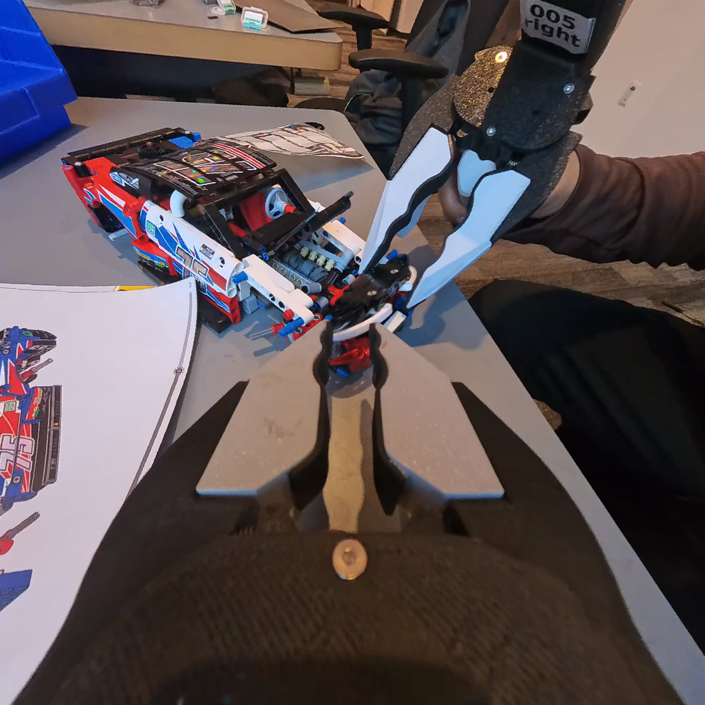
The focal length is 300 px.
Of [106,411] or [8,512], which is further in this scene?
[106,411]

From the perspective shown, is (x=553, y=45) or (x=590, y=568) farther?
(x=553, y=45)

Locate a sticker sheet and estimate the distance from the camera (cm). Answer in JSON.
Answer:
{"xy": [297, 143], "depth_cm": 36.6}

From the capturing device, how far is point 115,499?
134 millimetres

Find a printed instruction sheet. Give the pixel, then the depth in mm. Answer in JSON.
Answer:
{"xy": [76, 381], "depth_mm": 174}

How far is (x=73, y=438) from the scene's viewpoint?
0.503 feet

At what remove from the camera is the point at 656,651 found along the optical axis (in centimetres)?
13.6

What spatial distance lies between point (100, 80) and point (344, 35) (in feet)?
14.84

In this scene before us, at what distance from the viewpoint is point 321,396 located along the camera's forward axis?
0.295 feet

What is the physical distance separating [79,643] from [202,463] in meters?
0.03

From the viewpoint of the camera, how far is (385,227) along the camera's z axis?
19.6cm

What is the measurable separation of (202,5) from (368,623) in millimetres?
759

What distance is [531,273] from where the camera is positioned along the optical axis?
1461 mm

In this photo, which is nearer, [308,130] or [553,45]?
[553,45]

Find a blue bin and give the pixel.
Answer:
[26,76]

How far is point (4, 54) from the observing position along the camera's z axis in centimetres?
31.7

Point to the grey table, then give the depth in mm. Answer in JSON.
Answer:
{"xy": [438, 343], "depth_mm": 230}

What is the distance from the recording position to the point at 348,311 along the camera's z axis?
18.1 centimetres

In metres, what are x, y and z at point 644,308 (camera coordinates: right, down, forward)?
(0.357, -0.054, 0.361)

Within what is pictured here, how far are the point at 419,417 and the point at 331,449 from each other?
0.338 ft

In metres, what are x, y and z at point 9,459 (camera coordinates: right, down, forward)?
(-0.168, 0.053, 0.145)
